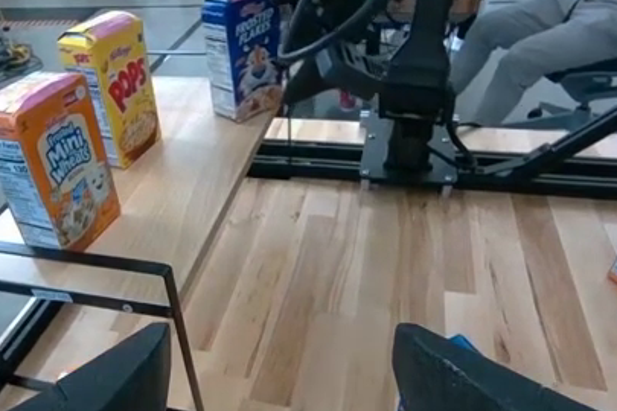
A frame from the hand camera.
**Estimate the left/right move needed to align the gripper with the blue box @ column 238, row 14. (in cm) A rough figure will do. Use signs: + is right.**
-2

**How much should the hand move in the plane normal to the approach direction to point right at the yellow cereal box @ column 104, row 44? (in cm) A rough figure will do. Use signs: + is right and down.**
[-13, -9]

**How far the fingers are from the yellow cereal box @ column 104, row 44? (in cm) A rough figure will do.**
39

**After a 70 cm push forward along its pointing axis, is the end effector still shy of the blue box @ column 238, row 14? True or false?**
False

